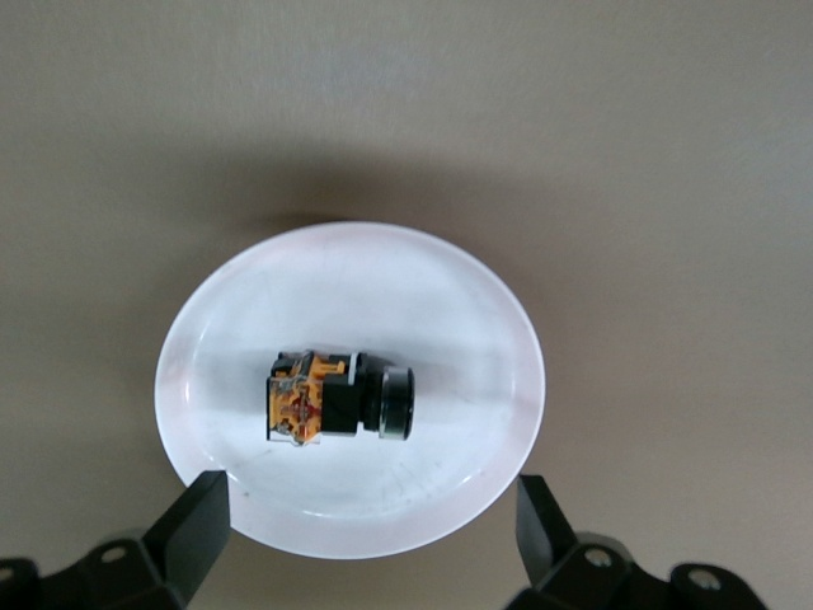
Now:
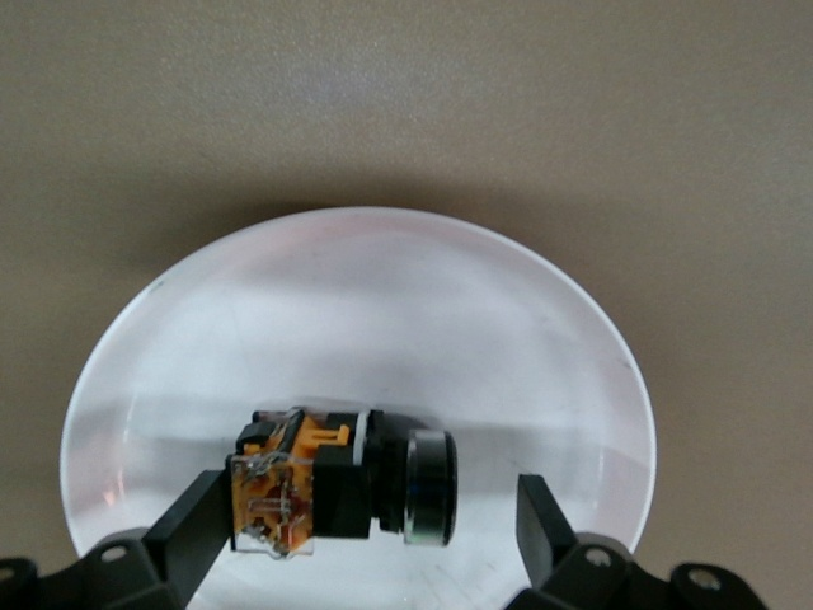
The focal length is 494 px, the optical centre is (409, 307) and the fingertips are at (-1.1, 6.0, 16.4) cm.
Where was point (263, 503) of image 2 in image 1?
[289, 409]
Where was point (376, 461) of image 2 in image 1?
[363, 383]
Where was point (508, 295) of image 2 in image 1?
[452, 279]
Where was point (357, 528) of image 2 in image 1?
[349, 426]
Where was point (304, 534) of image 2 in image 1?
[314, 430]
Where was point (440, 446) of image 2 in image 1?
[404, 377]
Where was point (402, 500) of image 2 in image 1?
[378, 409]
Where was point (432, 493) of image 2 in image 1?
[398, 406]
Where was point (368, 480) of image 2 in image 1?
[357, 394]
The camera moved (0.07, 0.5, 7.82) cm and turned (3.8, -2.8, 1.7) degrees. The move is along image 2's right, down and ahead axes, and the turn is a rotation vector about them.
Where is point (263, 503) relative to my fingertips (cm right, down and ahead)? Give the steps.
Same point in image 1: (289, 409)
Lens distortion: small
With the camera's turn undone = (289, 409) rotated by (-3.8, 2.8, -1.7) degrees = (316, 446)
Shift in y = 446 - 503 = -57 px
Pixels from centre = 446 - 307 = 139 px
Depth = (focal length * move down - pixels from centre * move ahead) / shift = (494 * 0.5 - 139 * 7.82) / (-57) = (247 - 1086.98) / (-57) = -839.98 / (-57) = 14.7 cm
Right of the camera = (x - centre x) * depth / focal length = (263 - 409) * 14.7 / 494 = -4.3 cm
Down from the camera = (y - centre y) * depth / focal length = (503 - 307) * 14.7 / 494 = 5.8 cm
Offset = (right, down, depth) - fingertips = (-4.3, 5.8, 14.7) - (-1.1, 6.0, 16.4) = (-3.2, -0.2, -1.7) cm
Would closing now pinch that exact spot? maybe
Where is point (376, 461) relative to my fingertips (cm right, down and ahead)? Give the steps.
Same point in image 1: (363, 383)
Lens distortion: small
With the camera's turn undone = (363, 383) rotated by (-3.8, 2.8, -1.7) degrees = (390, 418)
Shift in y = 418 - 461 = -43 px
Pixels from centre = 418 - 307 = 111 px
Depth = (focal length * move down - pixels from centre * move ahead) / shift = (494 * 0.5 - 111 * 7.82) / (-43) = (247 - 868.02) / (-43) = -621.02 / (-43) = 14.4 cm
Right of the camera = (x - centre x) * depth / focal length = (376 - 409) * 14.4 / 494 = -1.0 cm
Down from the camera = (y - centre y) * depth / focal length = (461 - 307) * 14.4 / 494 = 4.5 cm
Offset = (right, down, depth) - fingertips = (-1.0, 4.5, 14.4) - (-1.1, 6.0, 16.4) = (0.1, -1.5, -2.0) cm
Would closing now pinch that exact spot? maybe
